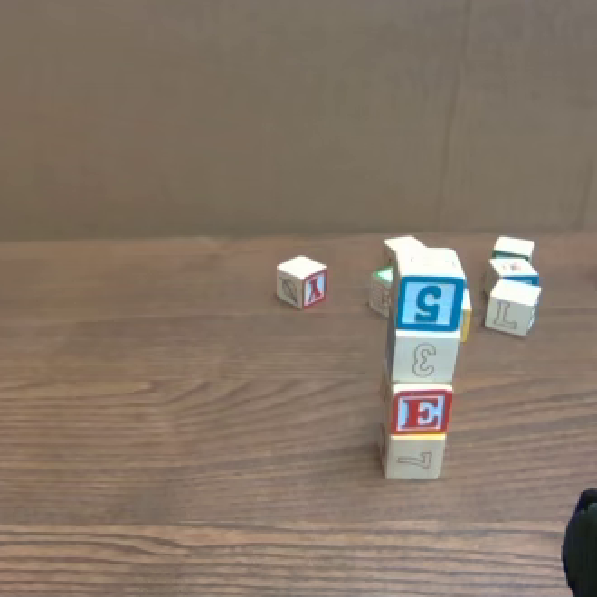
If I want to set a napkin beside the J-marked cube at pixel (299, 274) on the side away from the white cube at pixel (516, 248), which side of the J-marked cube at pixel (299, 274) is that in the image, left or right? left
To have a horizontal scan of the image reach the J-marked cube at pixel (299, 274) only after the white cube at pixel (516, 248), should it begin at the right or left edge? right
